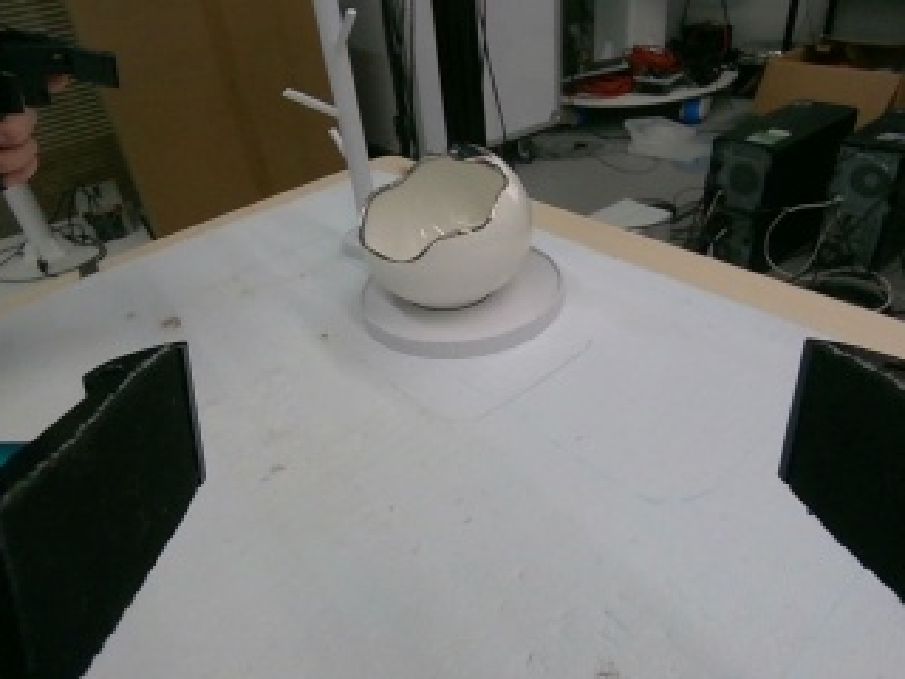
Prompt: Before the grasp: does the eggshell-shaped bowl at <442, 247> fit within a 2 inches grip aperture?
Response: no

